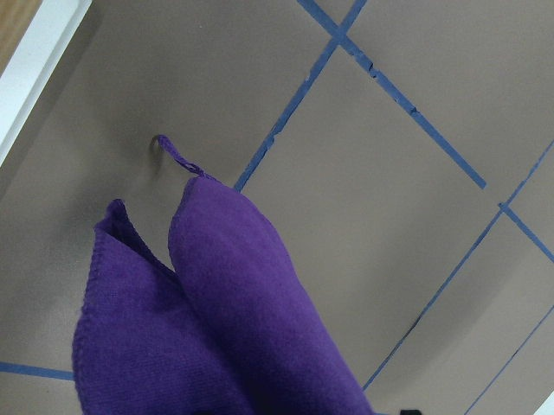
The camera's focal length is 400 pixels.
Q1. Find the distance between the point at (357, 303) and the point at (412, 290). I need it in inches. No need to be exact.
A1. Just about 4 in.

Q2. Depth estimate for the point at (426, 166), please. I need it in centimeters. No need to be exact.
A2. It's roughly 48 cm from the lens.

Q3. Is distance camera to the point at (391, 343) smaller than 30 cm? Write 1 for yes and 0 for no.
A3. 0

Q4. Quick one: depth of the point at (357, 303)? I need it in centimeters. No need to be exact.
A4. I'd estimate 53 cm.

